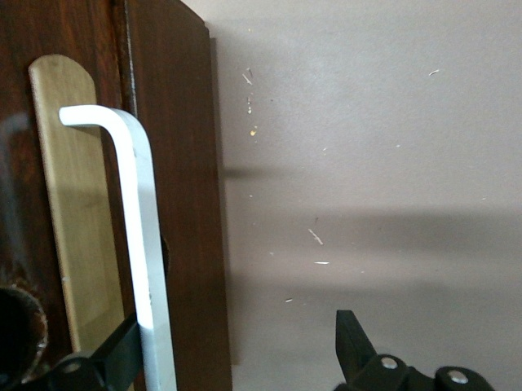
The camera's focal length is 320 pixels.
Q: L/R offset to the handle at <139, 228> from the tips?
(1) right by 3.9 cm
(2) left by 3.9 cm
A: 2
Q: In this picture, how far from the camera is the handle at <139, 228>?
(1) 12.5 cm
(2) 6.9 cm
A: 1
Q: wrist cam: the handle at <139, 228> above or below the jaws' center line, how far
(1) down by 5.4 cm
(2) up by 5.4 cm
A: 2
